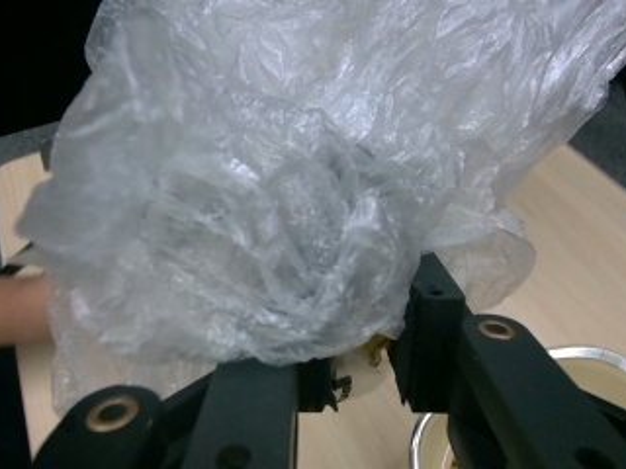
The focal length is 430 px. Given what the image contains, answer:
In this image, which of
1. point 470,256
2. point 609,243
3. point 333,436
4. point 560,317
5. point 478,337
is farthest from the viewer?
point 609,243

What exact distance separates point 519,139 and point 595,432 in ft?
0.243

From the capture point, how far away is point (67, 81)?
1.121 metres

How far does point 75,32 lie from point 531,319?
1.172m

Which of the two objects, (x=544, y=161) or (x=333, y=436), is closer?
(x=333, y=436)

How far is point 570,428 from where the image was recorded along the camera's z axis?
1.99 inches

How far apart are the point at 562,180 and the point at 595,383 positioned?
8.70 inches

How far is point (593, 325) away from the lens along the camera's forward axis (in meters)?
0.363

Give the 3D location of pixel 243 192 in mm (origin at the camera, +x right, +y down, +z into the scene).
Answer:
(-12, -7, 74)

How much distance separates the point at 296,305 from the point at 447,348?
28 mm

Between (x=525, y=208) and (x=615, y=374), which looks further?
(x=525, y=208)

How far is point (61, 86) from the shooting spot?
112.7 cm

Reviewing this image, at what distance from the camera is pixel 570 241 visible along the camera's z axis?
41.3cm

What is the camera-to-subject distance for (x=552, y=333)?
35.9cm

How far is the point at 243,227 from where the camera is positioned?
72 millimetres

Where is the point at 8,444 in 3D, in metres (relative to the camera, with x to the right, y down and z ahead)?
(-0.263, 0.182, 0.368)

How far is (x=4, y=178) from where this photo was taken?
17.63 inches
